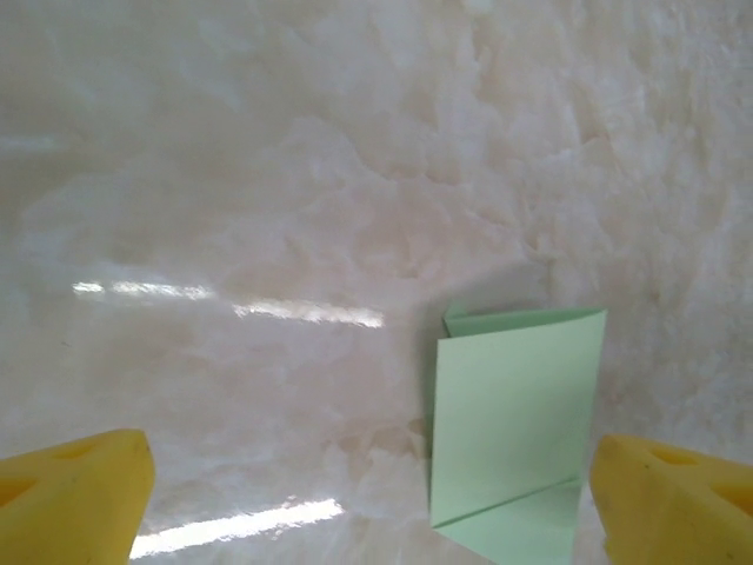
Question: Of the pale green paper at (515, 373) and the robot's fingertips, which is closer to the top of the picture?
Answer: The pale green paper at (515, 373).

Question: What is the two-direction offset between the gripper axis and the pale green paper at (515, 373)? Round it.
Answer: 3 inches right, 2 inches down.

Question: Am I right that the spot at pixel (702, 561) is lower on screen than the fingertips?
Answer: Yes.

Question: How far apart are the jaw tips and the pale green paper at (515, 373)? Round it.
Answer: 5 inches.

